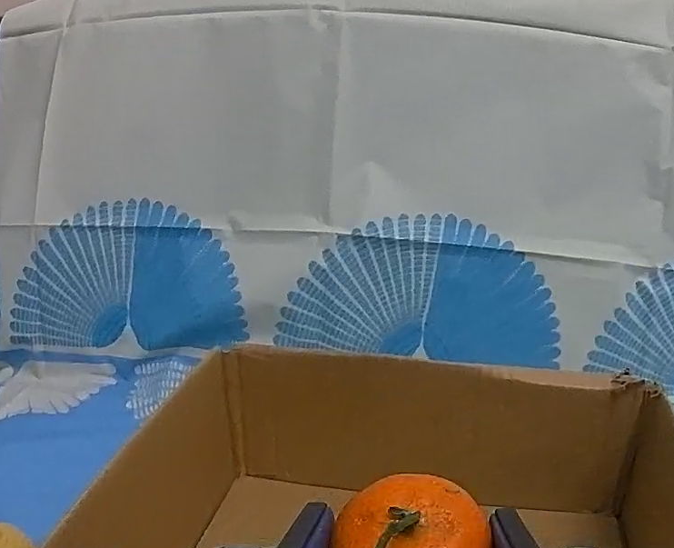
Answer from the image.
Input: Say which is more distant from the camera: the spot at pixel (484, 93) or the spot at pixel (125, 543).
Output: the spot at pixel (484, 93)
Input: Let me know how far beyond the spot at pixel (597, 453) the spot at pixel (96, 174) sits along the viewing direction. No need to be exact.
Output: 27 cm
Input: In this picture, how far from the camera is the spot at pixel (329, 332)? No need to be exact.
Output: 65 cm
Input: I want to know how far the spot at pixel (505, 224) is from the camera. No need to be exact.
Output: 63 cm
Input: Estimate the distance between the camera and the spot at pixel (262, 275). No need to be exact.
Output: 66 cm
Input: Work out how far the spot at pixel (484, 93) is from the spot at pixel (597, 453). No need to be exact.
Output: 36 cm
